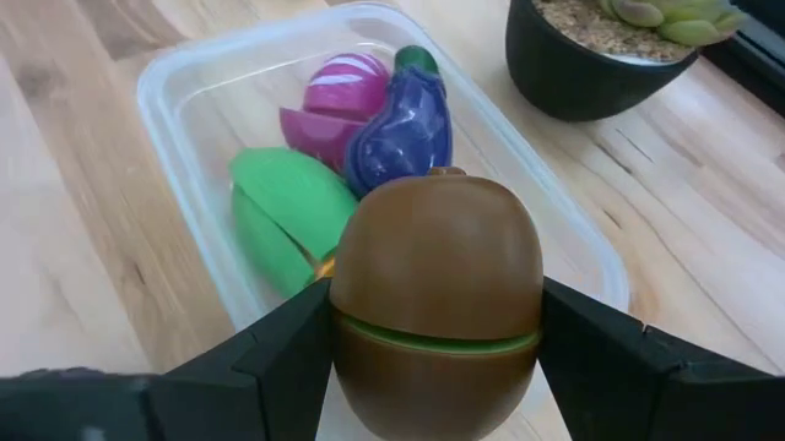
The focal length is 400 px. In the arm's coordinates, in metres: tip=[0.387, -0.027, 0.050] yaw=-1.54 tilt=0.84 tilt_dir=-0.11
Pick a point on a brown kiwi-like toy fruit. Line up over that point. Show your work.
Brown kiwi-like toy fruit: at (437, 300)
Where the gripper would land: (432, 291)
Error right in the picture ≈ -0.006 m
Error up in the picture ≈ -0.012 m
Picture right, in the arm's axes = (cos(yaw), sin(yaw)) = (cos(-1.54), sin(-1.54)) = (0.031, -1.000)
Picture up, in the arm's axes = (-sin(yaw), cos(yaw)) = (1.000, 0.031)
Move = error right × picture right + error up × picture up = -0.006 × (0.031, -1.000) + (-0.012) × (1.000, 0.031) = (-0.012, 0.006) m
New position = tip + move = (0.387, -0.027) + (-0.012, 0.006) = (0.375, -0.021) m
Length of the move = √((-0.012)² + 0.006²) = 0.013 m
Lined up to begin with (within 0.02 m)? 0.013 < 0.02, so yes
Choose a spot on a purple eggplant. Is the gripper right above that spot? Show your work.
Purple eggplant: at (399, 123)
Where the gripper would land: (432, 291)
Error right in the picture ≈ -0.008 m
Error up in the picture ≈ 0.062 m
Picture right, in the arm's axes = (cos(yaw), sin(yaw)) = (cos(-1.54), sin(-1.54)) = (0.031, -1.000)
Picture up, in the arm's axes = (-sin(yaw), cos(yaw)) = (1.000, 0.031)
Move = error right × picture right + error up × picture up = -0.008 × (0.031, -1.000) + 0.062 × (1.000, 0.031) = (0.062, 0.010) m
New position = tip + move = (0.387, -0.027) + (0.062, 0.010) = (0.449, -0.017) m
Length of the move = √(0.062² + 0.010²) = 0.063 m
Lined up (within 0.02 m)? 0.063 ≥ 0.02, so no
